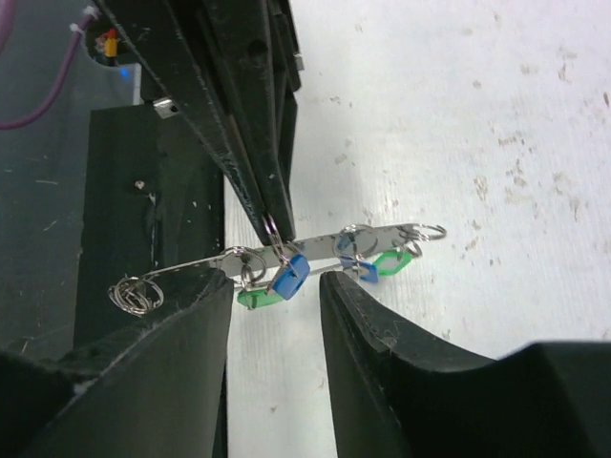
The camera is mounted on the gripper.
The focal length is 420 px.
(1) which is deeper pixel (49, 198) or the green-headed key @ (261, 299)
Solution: pixel (49, 198)
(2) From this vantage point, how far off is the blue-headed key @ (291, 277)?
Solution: 188 millimetres
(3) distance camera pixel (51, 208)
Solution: 384 millimetres
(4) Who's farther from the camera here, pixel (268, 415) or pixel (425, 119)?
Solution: pixel (425, 119)
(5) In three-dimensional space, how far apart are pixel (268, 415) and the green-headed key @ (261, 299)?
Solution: 175 millimetres
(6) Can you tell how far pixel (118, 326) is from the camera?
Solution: 351 millimetres
